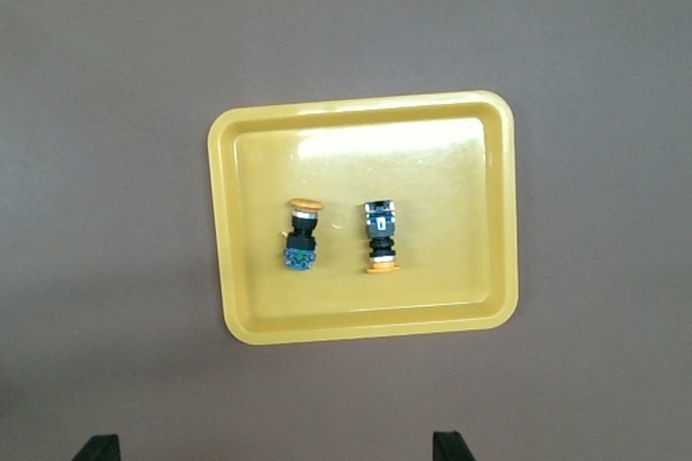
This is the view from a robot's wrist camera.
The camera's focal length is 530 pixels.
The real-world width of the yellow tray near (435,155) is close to 330mm.
